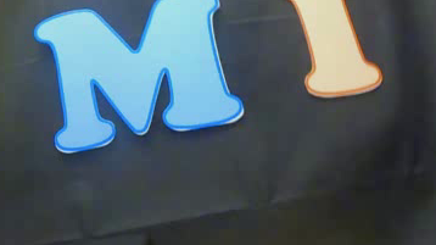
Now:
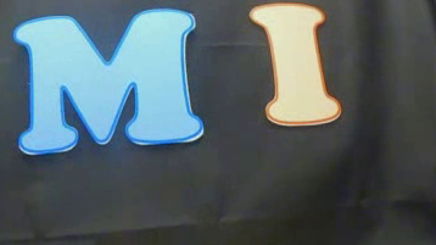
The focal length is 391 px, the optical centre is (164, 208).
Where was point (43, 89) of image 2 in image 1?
[72, 85]
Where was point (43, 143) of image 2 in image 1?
[80, 140]
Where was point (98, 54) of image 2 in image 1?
[124, 43]
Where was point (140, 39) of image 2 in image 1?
[165, 24]
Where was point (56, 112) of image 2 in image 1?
[90, 107]
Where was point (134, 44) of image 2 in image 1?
[159, 29]
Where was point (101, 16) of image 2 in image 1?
[121, 5]
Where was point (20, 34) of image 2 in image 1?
[41, 33]
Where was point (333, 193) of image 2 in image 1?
[384, 164]
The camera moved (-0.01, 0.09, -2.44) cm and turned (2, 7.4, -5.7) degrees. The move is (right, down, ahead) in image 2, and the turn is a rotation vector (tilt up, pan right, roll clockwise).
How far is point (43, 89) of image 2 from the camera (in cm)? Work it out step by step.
Same point in image 1: (72, 85)
Lens distortion: too large to triangulate
Depth by eye ≈ 67.8 cm
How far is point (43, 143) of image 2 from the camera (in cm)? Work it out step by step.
Same point in image 1: (80, 140)
Lens distortion: too large to triangulate
Depth by eye ≈ 69.6 cm
